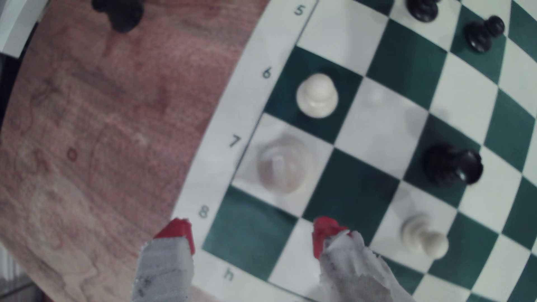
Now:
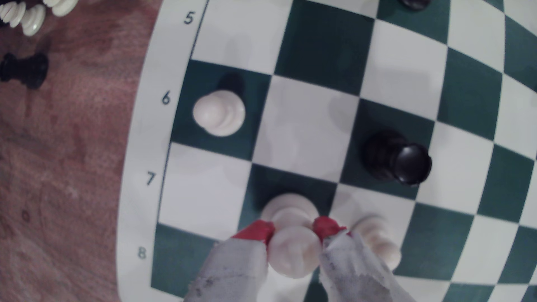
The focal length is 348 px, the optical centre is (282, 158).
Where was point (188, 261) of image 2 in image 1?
[249, 227]
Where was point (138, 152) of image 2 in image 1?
[227, 115]
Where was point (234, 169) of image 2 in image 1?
[317, 149]
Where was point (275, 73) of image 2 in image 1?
[367, 75]
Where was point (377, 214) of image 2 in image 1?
[427, 214]
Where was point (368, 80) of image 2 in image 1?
[437, 100]
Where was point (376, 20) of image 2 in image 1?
[448, 53]
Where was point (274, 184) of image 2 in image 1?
[348, 170]
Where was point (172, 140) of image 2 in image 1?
[265, 111]
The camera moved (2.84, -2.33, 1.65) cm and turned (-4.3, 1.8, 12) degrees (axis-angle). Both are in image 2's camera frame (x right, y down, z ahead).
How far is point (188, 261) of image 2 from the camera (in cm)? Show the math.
In image 1: (249, 227)
Lens distortion: too large to triangulate
Estimated depth ≈ 14.7 cm
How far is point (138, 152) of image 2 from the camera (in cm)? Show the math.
In image 1: (227, 115)
Lens distortion: too large to triangulate
Estimated depth ≈ 14.3 cm
